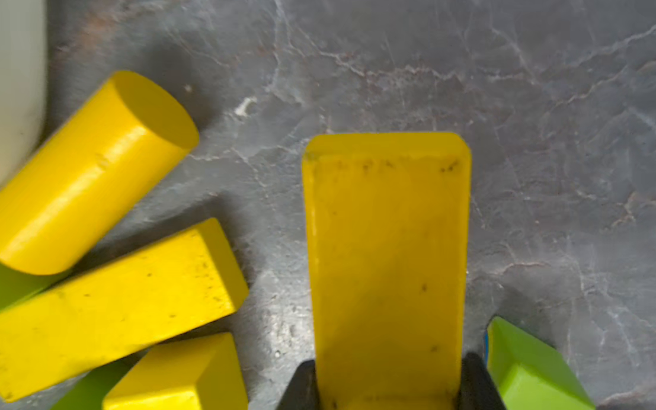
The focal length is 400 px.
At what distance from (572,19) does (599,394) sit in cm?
12.9

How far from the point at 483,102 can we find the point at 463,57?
1.6 centimetres

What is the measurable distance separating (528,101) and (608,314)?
7.9 centimetres

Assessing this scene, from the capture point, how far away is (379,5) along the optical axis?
127mm

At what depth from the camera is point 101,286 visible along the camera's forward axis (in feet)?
0.478

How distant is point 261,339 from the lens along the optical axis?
0.160 meters

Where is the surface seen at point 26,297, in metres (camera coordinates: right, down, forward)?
(-0.096, 0.027, 0.146)

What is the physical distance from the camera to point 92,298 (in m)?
0.147

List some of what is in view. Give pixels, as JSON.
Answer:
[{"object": "yellow bar", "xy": [385, 255]}]

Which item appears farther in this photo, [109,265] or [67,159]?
[109,265]

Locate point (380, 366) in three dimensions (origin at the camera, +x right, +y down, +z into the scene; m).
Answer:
(0.012, 0.031, 0.086)

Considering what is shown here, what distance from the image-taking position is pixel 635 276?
133mm

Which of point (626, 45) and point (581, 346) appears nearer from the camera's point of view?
point (626, 45)

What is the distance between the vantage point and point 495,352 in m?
0.134

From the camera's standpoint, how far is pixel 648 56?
117mm

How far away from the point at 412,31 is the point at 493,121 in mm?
40

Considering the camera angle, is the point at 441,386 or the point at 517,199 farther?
the point at 517,199

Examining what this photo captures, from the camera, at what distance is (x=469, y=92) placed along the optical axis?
0.129 meters
